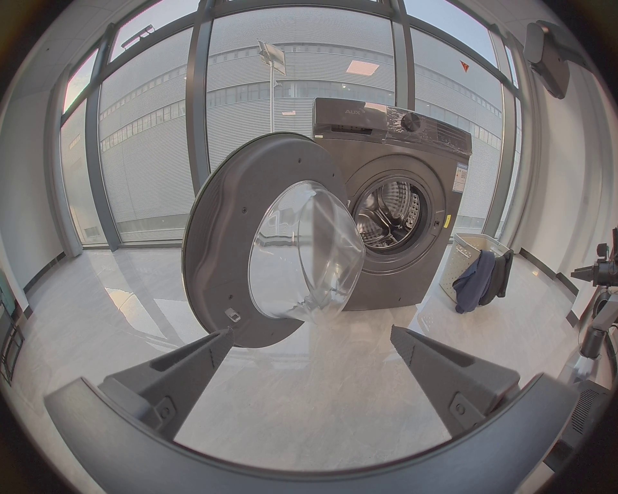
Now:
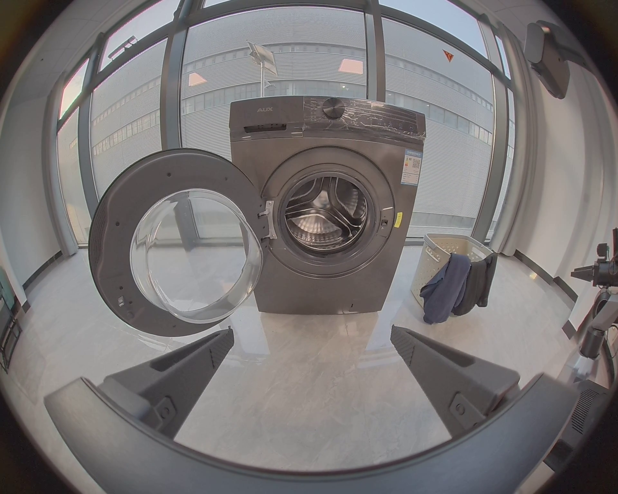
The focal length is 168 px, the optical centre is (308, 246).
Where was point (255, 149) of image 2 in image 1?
[340, 148]
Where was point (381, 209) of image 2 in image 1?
[435, 212]
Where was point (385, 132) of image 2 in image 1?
[445, 147]
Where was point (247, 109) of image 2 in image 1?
[334, 108]
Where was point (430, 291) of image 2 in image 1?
[462, 283]
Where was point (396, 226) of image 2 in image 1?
[445, 226]
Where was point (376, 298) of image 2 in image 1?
[419, 292]
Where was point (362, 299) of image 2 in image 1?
[408, 293]
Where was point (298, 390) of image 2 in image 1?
[368, 382]
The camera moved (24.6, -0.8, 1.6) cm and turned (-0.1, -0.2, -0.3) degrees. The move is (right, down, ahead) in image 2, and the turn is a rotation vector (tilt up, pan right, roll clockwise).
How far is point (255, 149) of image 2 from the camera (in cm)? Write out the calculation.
In image 1: (340, 148)
Lens distortion: too large to triangulate
Estimated depth ≈ 42.2 cm
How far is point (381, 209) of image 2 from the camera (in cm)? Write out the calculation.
In image 1: (435, 212)
Lens distortion: too large to triangulate
Estimated depth ≈ 52.0 cm
